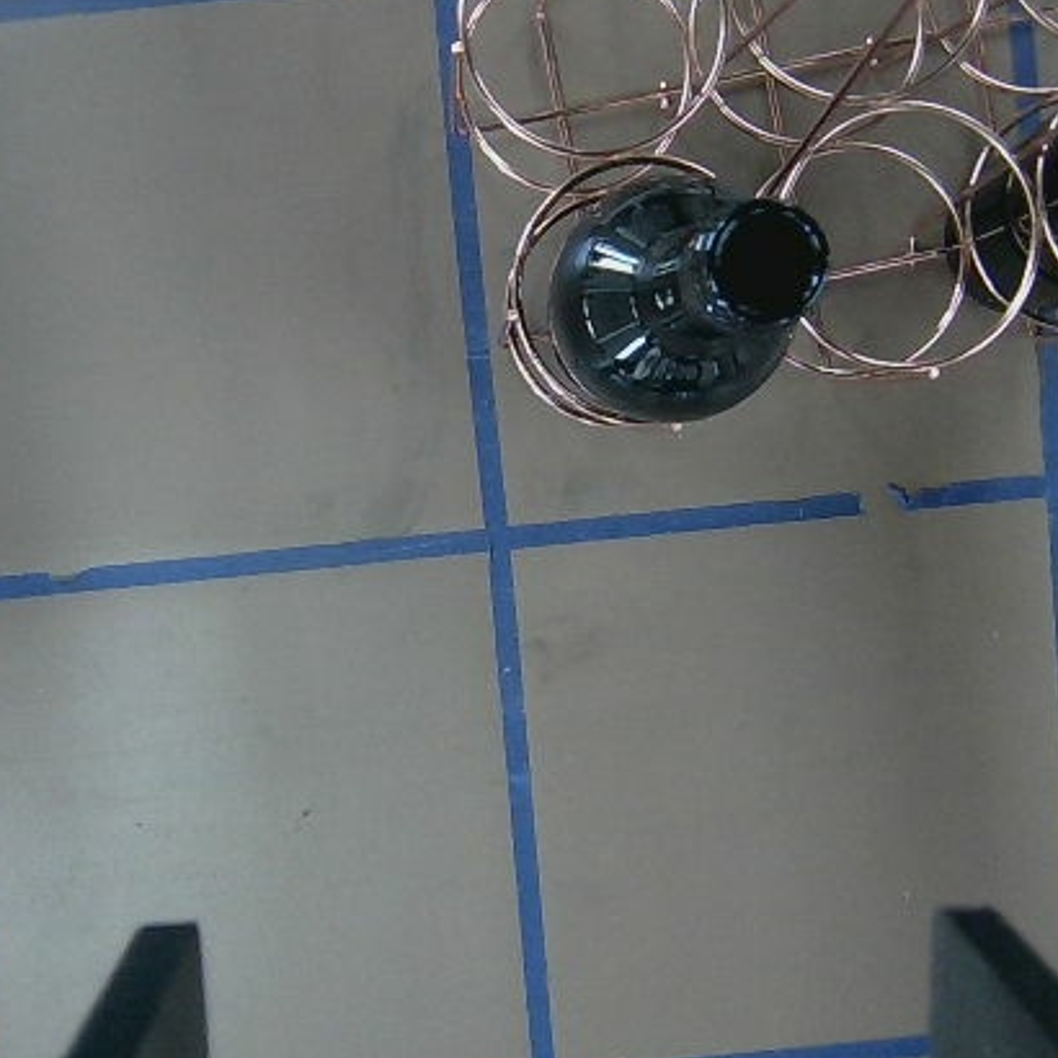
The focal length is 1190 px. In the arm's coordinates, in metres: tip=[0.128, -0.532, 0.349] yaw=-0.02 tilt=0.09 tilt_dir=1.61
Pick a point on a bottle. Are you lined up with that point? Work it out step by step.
Bottle: pixel (685, 285)
Spot straight below the gripper: (507, 641)
Offset right in the picture ~ 0.037 m
Offset up in the picture ~ 0.108 m
Picture right, in the arm's axes = (cos(yaw), sin(yaw)) = (cos(-0.02), sin(-0.02)) = (1.000, -0.020)
Picture up, in the arm's axes = (-sin(yaw), cos(yaw)) = (0.020, 1.000)
Move = offset right * picture right + offset up * picture up = 0.037 * (1.000, -0.020) + 0.108 * (0.020, 1.000) = (0.039, 0.107) m
New position = tip + move = (0.128, -0.532) + (0.039, 0.107) = (0.167, -0.425) m
Distance to move = sqrt(0.039**2 + 0.107**2) = 0.114 m
Lined up (within 0.02 m)? 0.114 >= 0.02, so no
